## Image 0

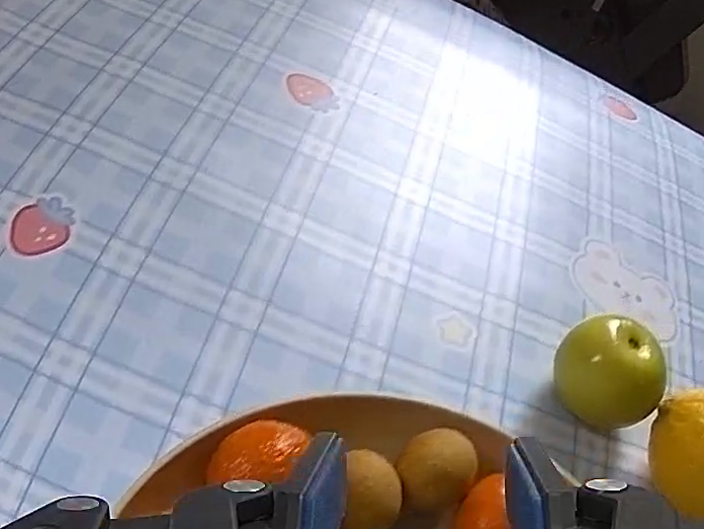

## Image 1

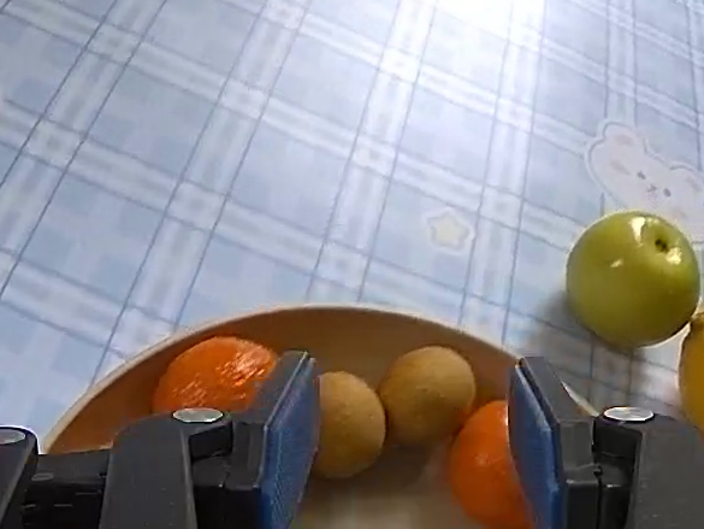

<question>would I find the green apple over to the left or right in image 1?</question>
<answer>Right.</answer>
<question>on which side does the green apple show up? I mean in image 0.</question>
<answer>Right.</answer>
